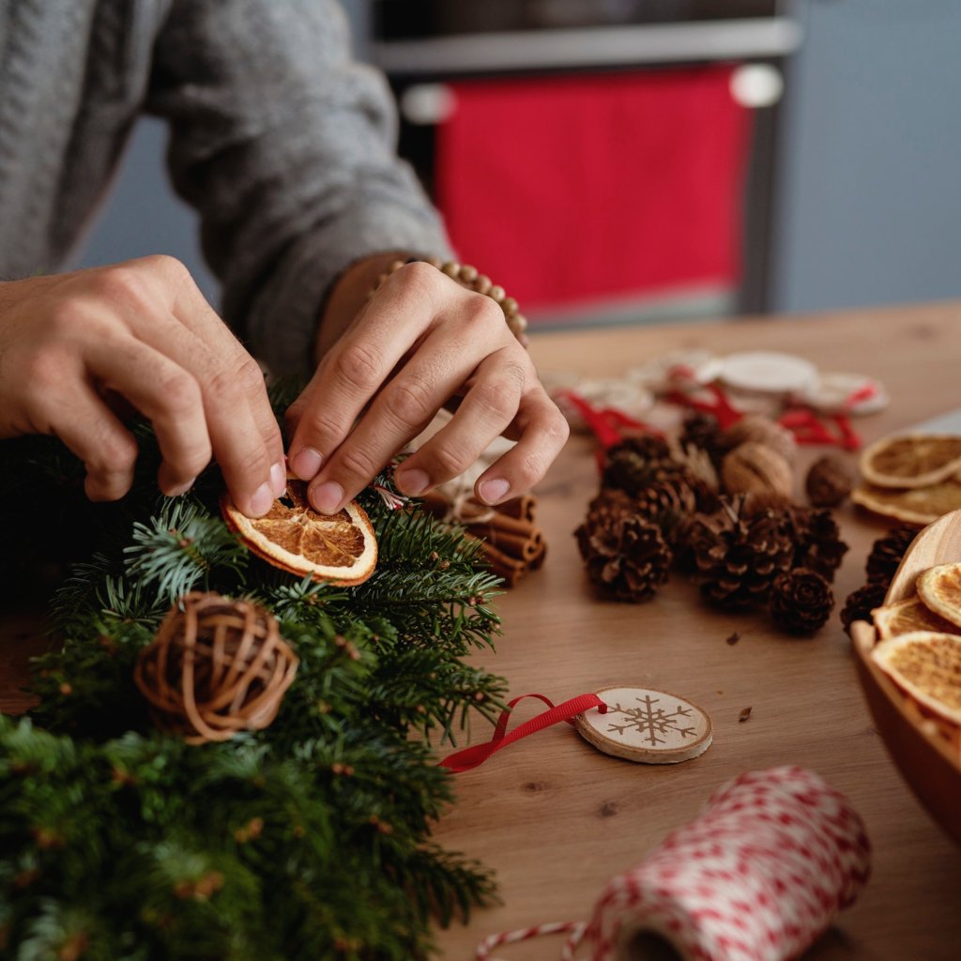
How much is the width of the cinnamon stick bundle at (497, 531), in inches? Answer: 1.4
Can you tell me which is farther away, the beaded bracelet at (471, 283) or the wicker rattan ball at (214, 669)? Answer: beaded bracelet
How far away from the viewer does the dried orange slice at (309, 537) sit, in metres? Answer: 0.653
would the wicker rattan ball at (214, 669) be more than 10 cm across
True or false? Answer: False
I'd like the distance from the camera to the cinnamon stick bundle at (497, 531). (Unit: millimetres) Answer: 775
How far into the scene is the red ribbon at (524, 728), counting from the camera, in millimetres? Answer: 644
